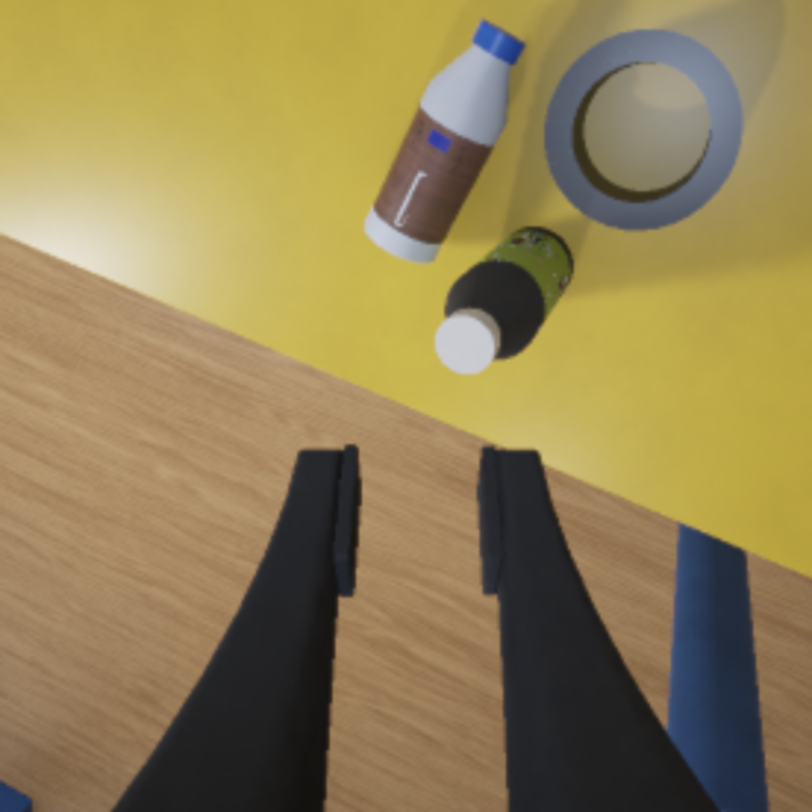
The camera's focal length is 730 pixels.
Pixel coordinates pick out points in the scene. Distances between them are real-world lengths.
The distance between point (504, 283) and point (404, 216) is 11.1 cm.
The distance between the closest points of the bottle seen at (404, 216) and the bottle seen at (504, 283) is 3.2 cm.
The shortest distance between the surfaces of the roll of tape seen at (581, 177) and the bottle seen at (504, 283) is 3.2 cm.
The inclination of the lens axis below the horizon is 57°.
